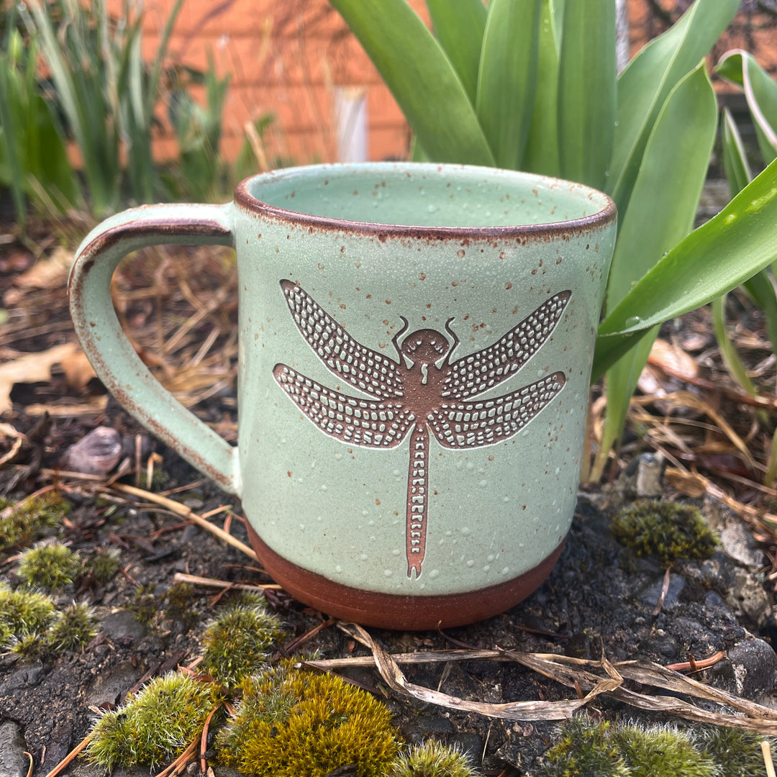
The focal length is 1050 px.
The actual distance between the green moss clump near <152, 724> and the green leaf near <657, 221> is close to 181 mm.
The depth of the mug lip is 214 mm.
In camera coordinates, the green moss clump near <152, 724> has a depth of 234 mm.
